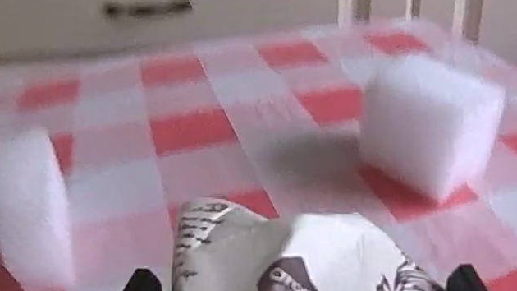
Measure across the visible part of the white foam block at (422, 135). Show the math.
True span ≈ 7.1 cm
Edge pixels: (402, 182), (452, 67)
Span in the image = √((452 − 402)² + (182 − 67)²) = 125 px
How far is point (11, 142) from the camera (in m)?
0.23
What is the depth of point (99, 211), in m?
0.27
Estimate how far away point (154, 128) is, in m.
0.35
